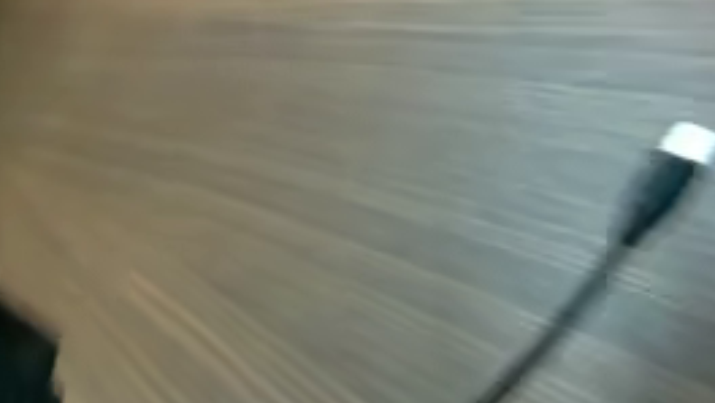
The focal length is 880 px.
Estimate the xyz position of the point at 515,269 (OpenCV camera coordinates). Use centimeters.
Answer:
(4.2, 1.9, 26.0)

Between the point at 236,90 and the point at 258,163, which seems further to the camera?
the point at 236,90

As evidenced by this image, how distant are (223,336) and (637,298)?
0.17 meters

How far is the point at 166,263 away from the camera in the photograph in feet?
1.33

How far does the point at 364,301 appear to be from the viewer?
0.30 m

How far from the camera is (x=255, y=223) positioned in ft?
1.18

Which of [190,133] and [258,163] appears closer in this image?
[258,163]

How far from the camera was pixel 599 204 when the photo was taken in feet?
0.81

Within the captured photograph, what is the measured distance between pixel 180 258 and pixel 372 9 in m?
0.14

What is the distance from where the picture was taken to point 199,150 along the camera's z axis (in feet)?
1.37

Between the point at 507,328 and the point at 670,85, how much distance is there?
0.07 m

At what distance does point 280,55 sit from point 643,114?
0.18 m

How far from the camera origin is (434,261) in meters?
0.28

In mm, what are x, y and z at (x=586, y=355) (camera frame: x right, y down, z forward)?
(55, 39, 237)

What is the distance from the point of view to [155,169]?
442 mm

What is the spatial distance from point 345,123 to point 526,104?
8.1 cm

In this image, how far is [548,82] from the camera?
0.902 ft

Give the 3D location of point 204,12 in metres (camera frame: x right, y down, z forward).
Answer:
(-0.081, -0.100, 0.458)

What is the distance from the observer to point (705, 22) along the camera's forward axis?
0.802ft

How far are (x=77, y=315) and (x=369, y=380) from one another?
230mm
